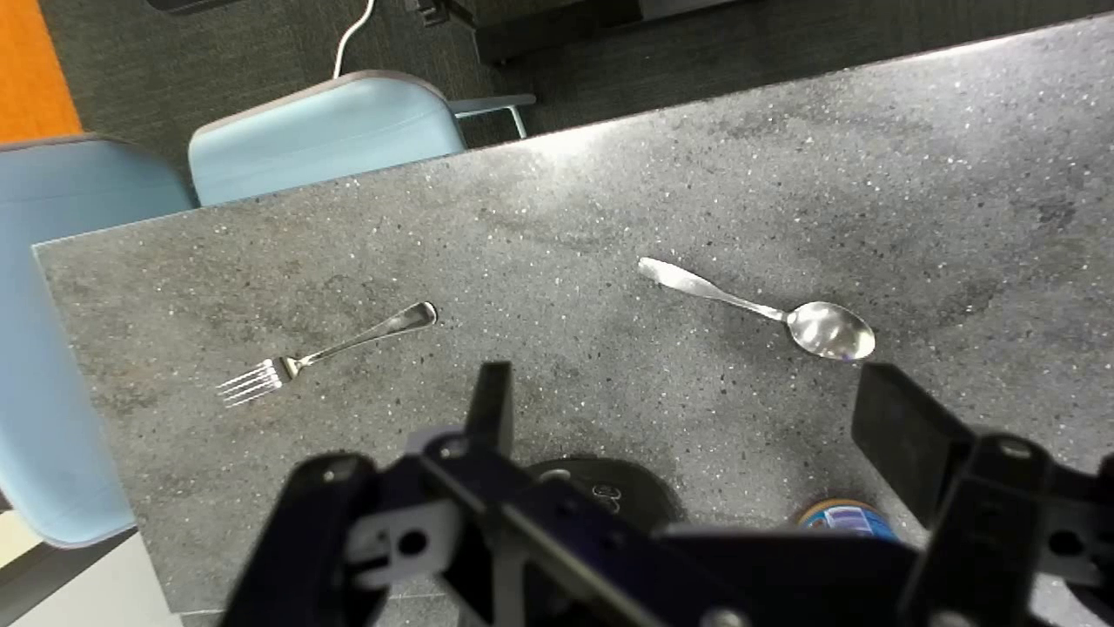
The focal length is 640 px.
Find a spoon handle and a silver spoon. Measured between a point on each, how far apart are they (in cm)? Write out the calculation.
Spoon handle: pixel (674, 277), depth ~ 46.9 cm
Silver spoon: pixel (829, 332), depth ~ 46.1 cm
Gap across the image ~ 11.7 cm
Depth gap = 46.9 - 46.1 = 0.8 cm
Distance = sqrt(gap across the image**2 + depth gap**2) = sqrt(11.7**2 + 0.8**2) = 11.7 cm
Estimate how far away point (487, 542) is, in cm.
10.0
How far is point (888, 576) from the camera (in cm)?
8.7
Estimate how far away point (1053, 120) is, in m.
0.411
